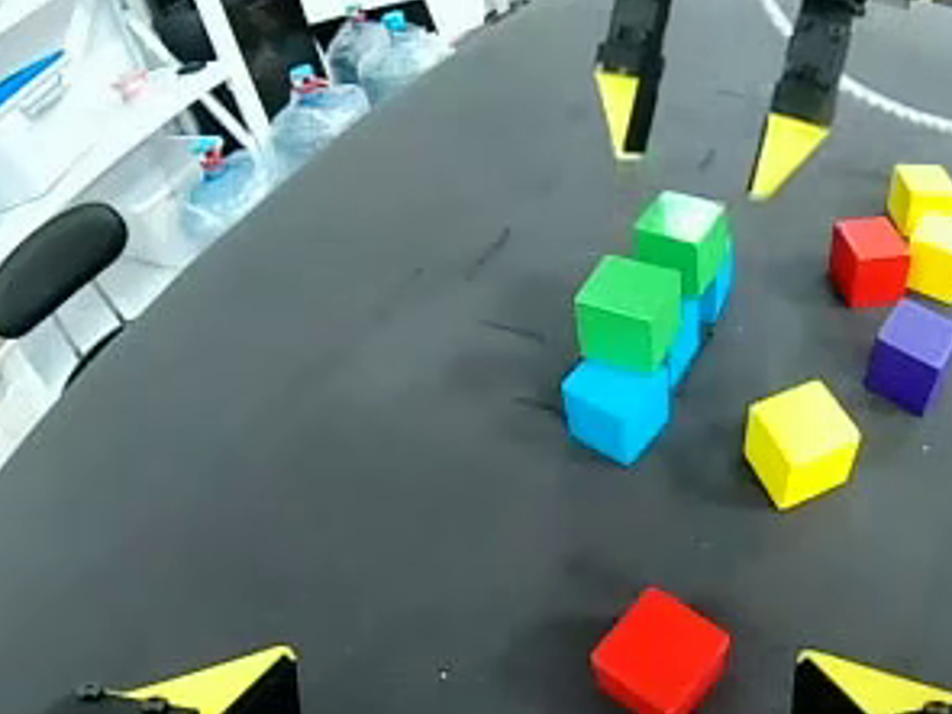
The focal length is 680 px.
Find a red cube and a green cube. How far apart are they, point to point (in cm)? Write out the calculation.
Red cube: at (656, 663), depth ≈ 18.4 cm
Green cube: at (627, 308), depth ≈ 23.5 cm
Difference across the image ≈ 10.8 cm
Depth difference = 23.5 - 18.4 = 5.1 cm
Total distance = sqrt(difference across the image^2 + depth difference^2) = sqrt(10.8^2 + 5.1^2) = 11.9 cm
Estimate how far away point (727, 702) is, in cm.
19.9
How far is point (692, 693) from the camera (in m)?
0.178
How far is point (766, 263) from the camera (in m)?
0.327
